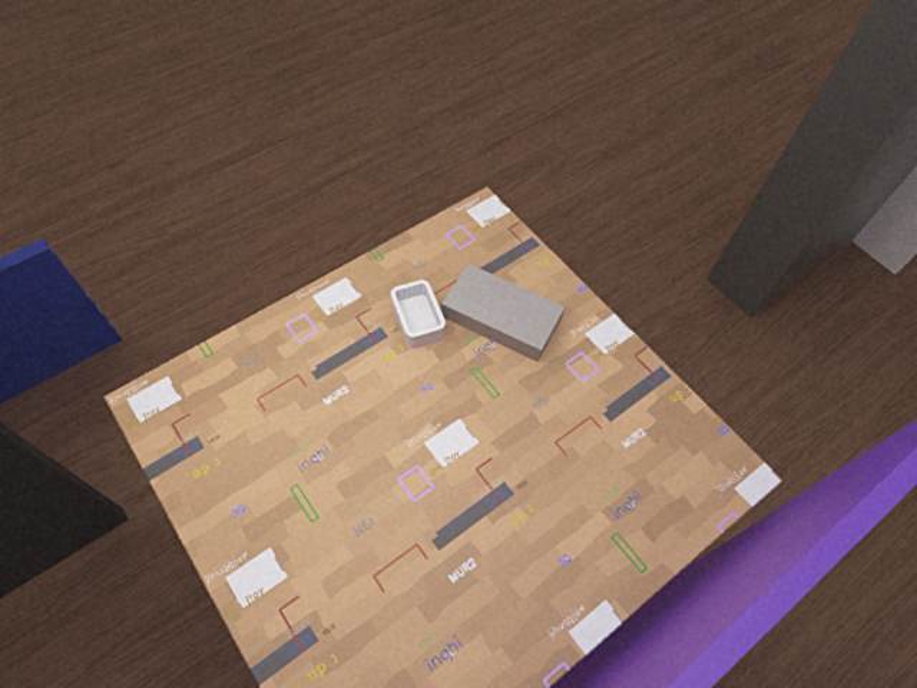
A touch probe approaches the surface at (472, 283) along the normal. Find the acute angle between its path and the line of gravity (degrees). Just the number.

0

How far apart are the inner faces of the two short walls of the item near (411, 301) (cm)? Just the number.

9

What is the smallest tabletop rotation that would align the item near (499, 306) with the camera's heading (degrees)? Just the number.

65

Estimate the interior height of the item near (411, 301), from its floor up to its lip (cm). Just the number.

4

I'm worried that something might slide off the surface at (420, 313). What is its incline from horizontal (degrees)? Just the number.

0

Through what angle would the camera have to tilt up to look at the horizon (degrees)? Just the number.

60

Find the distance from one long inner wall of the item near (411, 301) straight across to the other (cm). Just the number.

5

